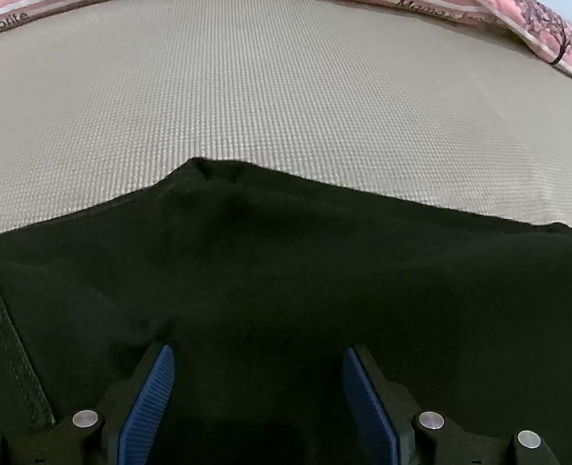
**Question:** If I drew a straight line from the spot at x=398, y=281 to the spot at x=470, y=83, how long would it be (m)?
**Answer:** 0.249 meters or so.

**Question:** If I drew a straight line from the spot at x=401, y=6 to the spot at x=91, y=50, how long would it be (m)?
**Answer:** 0.330 meters or so.

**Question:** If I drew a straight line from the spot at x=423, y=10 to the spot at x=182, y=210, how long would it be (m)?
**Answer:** 0.381 meters or so.

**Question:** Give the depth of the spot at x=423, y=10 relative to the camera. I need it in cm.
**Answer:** That's 34.0 centimeters.

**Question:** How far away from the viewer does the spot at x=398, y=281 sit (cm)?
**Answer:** Maybe 14.3 centimeters.

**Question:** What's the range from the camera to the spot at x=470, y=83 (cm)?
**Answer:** Estimated at 28.4 centimeters.

